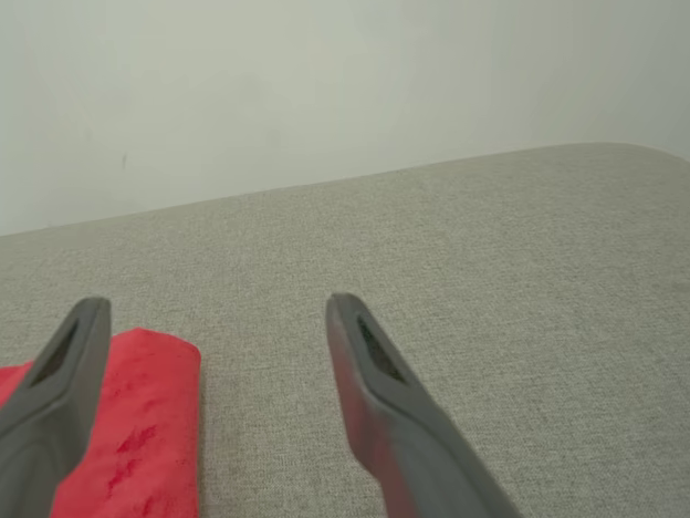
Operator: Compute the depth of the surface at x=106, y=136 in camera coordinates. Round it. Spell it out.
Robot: Sixty-one centimetres.
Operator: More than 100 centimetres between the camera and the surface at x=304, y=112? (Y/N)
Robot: N.
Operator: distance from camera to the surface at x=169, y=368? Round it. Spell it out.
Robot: Twenty-three centimetres.
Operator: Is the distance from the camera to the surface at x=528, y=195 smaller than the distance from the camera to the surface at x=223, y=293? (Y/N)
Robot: N.
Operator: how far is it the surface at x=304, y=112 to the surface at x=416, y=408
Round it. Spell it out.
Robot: Fifty-nine centimetres.
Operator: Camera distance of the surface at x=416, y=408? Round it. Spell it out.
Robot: Eight centimetres.
